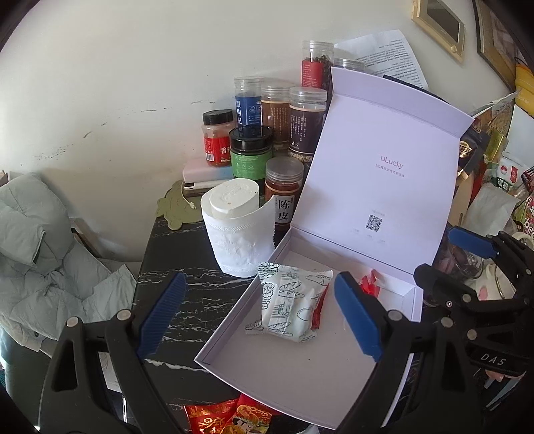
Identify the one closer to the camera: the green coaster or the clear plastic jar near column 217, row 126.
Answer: the clear plastic jar
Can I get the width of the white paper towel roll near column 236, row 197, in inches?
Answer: around 2.3 inches
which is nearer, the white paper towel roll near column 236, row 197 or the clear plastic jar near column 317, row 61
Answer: the white paper towel roll
